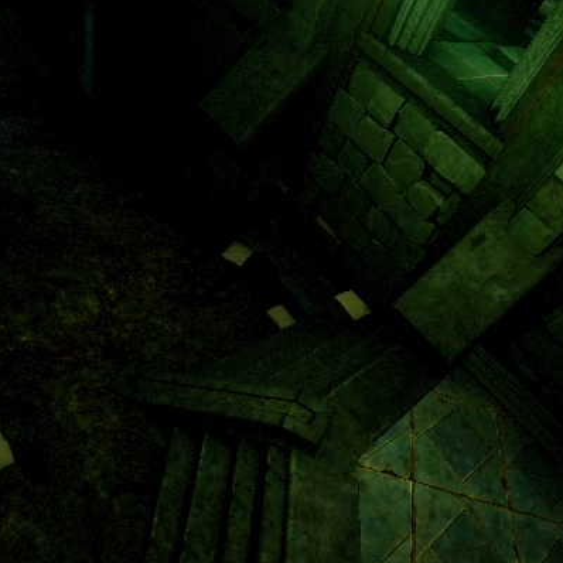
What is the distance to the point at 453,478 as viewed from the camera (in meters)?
4.58

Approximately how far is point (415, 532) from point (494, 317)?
2381 millimetres

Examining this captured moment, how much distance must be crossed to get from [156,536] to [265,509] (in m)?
1.08

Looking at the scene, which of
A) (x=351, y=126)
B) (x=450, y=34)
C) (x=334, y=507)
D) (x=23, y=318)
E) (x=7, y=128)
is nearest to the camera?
(x=334, y=507)

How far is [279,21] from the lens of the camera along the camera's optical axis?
6.49 m

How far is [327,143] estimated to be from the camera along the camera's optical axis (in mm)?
6767

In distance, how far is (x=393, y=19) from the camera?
5668 millimetres

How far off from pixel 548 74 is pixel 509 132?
638mm

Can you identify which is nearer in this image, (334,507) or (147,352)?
(334,507)

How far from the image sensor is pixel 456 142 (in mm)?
5349

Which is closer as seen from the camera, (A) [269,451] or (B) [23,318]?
(A) [269,451]

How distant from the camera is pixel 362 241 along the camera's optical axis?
6.78 m

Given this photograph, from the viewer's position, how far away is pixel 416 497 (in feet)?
14.2

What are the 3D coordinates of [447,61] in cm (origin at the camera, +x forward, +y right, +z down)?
(627, 232, -301)

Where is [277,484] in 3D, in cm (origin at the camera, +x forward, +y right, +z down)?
(408, -2, 189)

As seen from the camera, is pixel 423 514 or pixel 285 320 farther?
pixel 285 320

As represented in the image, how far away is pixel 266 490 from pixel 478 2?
9.39 metres

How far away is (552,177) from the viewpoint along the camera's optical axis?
4.38 m

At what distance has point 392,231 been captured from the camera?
6.33 meters

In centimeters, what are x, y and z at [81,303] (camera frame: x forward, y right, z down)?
(610, -253, 31)

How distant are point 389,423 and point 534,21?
12.3m

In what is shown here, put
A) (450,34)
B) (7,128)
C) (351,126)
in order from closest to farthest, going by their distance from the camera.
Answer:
(351,126), (450,34), (7,128)

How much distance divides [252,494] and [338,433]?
1.04 m
